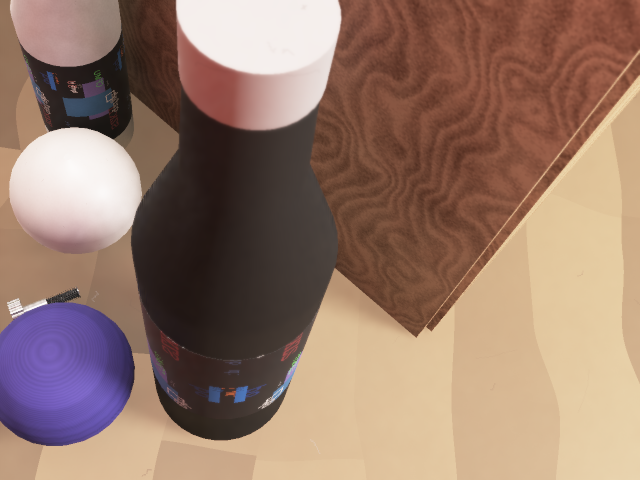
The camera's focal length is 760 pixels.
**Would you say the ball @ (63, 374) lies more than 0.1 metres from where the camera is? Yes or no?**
yes

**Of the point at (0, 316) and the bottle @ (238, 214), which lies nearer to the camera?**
bottle @ (238, 214)

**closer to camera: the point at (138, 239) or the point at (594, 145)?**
point at (138, 239)

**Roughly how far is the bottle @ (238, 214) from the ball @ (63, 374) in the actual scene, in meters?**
0.139

